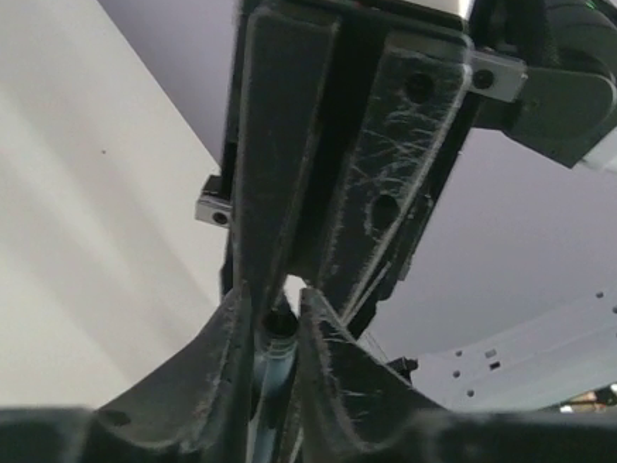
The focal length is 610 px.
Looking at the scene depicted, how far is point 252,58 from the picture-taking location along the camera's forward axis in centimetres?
15.3

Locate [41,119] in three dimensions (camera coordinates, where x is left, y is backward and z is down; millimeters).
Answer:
(218, -484, -92)

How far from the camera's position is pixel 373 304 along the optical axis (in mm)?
209

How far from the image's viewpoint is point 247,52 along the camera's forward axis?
154mm

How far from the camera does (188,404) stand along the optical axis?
0.080 metres

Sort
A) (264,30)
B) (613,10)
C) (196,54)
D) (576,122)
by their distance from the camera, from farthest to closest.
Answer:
(196,54)
(613,10)
(576,122)
(264,30)

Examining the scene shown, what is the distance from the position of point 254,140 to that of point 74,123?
41.5 cm

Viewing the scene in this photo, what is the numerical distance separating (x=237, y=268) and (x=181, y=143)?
0.522m

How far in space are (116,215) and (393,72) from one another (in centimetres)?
40.4

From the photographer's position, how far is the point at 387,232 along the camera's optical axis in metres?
0.162

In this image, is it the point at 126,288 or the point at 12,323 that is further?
the point at 126,288

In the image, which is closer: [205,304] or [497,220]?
[205,304]

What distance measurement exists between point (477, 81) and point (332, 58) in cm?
4.2

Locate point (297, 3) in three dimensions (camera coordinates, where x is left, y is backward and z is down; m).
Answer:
(0.003, -0.156, -0.059)

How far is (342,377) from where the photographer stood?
0.091 m

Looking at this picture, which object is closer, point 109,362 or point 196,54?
point 109,362

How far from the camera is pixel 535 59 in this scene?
0.229 metres

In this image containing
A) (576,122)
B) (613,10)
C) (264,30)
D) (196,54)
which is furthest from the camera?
(196,54)

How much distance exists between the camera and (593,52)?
0.243 m

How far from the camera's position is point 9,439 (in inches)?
1.29

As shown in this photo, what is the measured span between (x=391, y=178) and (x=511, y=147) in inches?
23.66

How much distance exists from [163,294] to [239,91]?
0.371m

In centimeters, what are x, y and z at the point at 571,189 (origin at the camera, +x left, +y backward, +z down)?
(-30.7, -72.4, -4.9)
